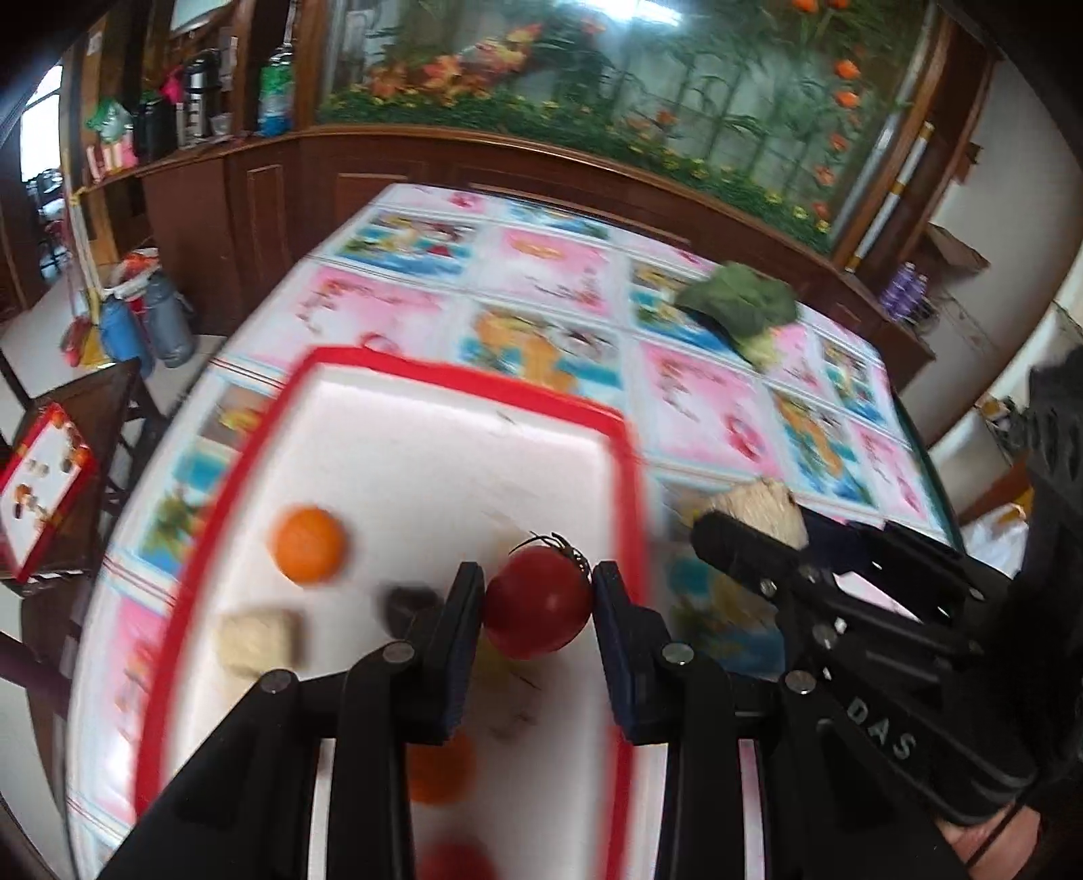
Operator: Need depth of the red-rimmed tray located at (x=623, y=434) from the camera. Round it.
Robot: The depth is 23 cm.
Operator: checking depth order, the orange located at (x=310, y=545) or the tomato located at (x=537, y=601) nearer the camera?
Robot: The closer one is the tomato.
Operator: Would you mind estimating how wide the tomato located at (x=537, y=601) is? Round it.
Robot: I'd put it at 3 cm.
